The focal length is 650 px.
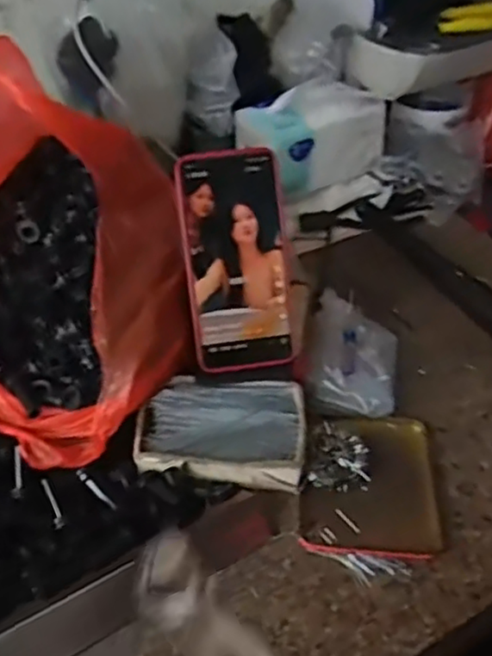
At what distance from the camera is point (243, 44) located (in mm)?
832

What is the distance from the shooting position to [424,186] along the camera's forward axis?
2.543 feet

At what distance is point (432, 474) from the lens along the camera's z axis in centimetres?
51.4

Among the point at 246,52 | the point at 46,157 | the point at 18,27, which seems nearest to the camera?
the point at 46,157

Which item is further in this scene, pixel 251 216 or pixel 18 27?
pixel 18 27

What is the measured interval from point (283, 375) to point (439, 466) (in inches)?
5.58

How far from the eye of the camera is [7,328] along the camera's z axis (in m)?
0.490

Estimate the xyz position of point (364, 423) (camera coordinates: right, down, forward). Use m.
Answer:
(0.096, 0.078, 0.529)

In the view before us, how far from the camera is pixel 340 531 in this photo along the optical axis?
47.5 cm

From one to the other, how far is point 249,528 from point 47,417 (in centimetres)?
16.6

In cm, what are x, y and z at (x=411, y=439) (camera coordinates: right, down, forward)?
(13.4, 9.1, 53.1)

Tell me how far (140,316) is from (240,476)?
0.142m

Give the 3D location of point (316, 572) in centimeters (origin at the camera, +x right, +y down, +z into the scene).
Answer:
(5.0, 17.3, 45.5)

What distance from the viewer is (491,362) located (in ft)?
1.958

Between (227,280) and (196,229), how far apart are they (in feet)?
0.148

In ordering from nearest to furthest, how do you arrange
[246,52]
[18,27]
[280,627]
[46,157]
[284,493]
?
[280,627], [284,493], [46,157], [18,27], [246,52]

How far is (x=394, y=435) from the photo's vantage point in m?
0.528

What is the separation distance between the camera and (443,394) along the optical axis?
57.2 centimetres

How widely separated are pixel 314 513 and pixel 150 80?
46.9 centimetres

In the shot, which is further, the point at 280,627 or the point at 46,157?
the point at 46,157

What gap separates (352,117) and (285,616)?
1.680ft

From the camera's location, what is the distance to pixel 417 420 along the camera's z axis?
549 millimetres

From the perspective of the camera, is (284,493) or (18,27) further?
(18,27)
